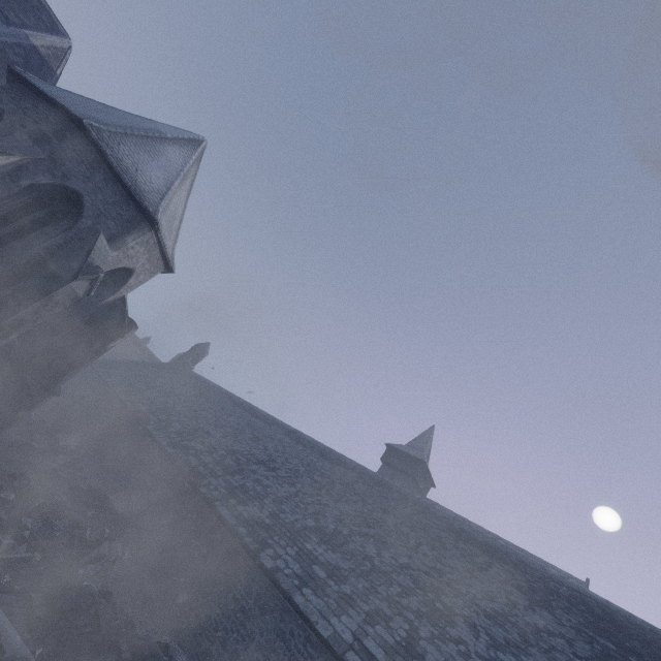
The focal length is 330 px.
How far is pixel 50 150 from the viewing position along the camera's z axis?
8320 mm

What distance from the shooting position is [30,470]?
10.1 metres

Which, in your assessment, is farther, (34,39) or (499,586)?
(34,39)

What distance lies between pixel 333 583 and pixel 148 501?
9.48 metres

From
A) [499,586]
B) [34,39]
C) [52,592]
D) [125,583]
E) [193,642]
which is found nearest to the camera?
[52,592]

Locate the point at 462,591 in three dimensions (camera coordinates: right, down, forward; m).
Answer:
(4.23, 8.38, 10.62)

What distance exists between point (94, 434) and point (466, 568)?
22478 mm

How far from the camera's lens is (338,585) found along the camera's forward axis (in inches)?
395

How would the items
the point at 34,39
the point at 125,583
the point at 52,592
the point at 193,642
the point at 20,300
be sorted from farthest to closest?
the point at 34,39, the point at 193,642, the point at 125,583, the point at 20,300, the point at 52,592

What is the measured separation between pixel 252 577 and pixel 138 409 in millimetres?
15846

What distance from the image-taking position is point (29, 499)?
9242 millimetres

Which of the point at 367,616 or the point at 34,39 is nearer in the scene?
the point at 367,616

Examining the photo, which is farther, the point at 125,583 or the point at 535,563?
the point at 535,563

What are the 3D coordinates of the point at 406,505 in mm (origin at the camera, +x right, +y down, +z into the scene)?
(3619, 8347, 15758)

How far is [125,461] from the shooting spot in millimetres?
17828

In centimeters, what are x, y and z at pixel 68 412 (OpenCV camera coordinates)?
(-1769, 555, 2233)

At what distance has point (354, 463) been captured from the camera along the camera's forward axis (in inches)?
768

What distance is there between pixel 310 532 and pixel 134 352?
4499 cm

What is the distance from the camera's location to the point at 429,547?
12586 mm

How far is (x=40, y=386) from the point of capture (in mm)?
10023

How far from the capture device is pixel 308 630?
8.71 meters

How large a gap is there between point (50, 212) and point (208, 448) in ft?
43.4

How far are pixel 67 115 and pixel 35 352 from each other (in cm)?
683
